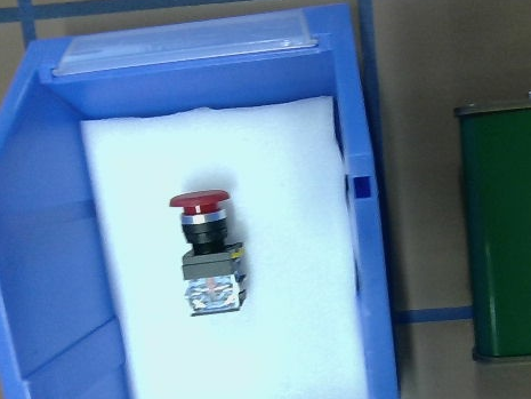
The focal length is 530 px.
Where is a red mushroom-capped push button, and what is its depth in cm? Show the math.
Pixel: (199, 202)
Edges: (170, 205), (223, 200)
Size in the image = √((223 - 170)² + (205 - 200)²) = 53 px
Real size ≈ 3.2 cm
Distance = focal length × real size / size in the image = 530 × 3.2 / 53 = 32.0 cm
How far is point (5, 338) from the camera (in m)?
0.265
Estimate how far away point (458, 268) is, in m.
0.390
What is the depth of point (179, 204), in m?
0.326
